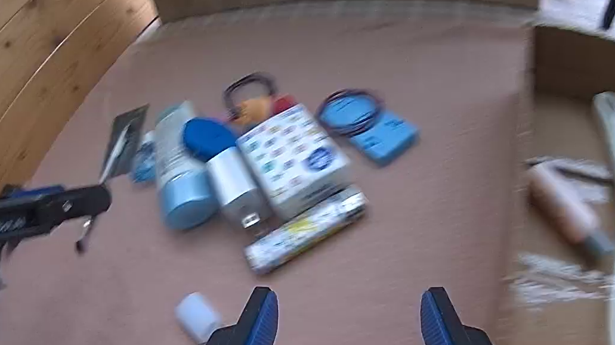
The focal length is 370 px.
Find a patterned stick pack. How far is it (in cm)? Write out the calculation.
Pixel: (309, 230)
Endpoints: (249, 265), (363, 196)
Apparent size = √((363 - 249)² + (265 - 196)²) = 133 px
Physical size ≈ 8.5 cm
Distance from the camera = focal length · physical size / apparent size = 370 · 8.5 / 133 = 23.6 cm
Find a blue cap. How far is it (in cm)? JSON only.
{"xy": [209, 137], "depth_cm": 26.9}
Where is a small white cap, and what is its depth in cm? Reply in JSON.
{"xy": [197, 316], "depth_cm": 21.0}
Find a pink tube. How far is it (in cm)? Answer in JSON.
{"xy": [564, 208], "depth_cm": 18.9}
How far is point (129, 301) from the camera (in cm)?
23.7
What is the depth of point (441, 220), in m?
0.226
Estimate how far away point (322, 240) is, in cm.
23.5
